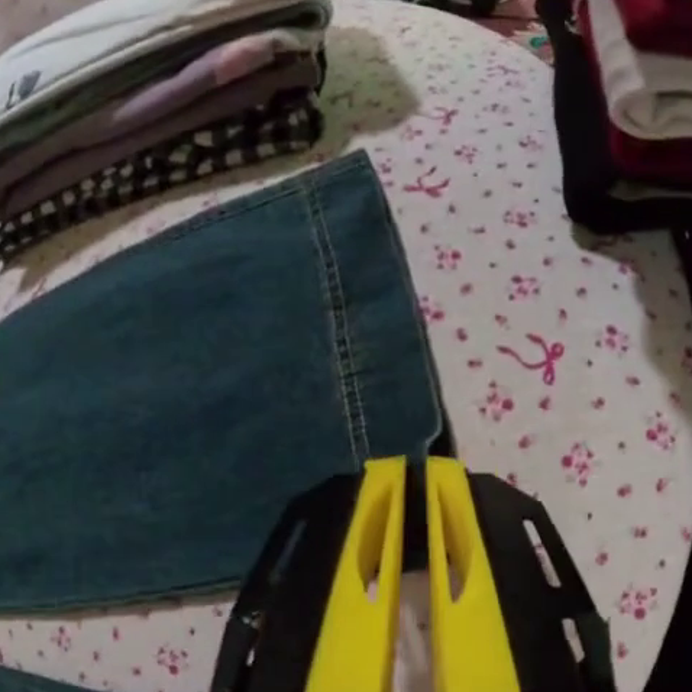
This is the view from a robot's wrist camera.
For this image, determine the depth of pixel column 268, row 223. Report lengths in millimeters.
Its depth is about 274 mm.
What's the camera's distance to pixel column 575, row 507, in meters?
Its depth is about 0.163 m.
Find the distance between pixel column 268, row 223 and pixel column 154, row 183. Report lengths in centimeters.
Estimated: 15.7 cm.
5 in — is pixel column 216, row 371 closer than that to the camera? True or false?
False.
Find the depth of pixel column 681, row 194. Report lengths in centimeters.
It's roughly 18.3 cm from the lens.
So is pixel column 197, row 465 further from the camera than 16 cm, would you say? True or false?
True.
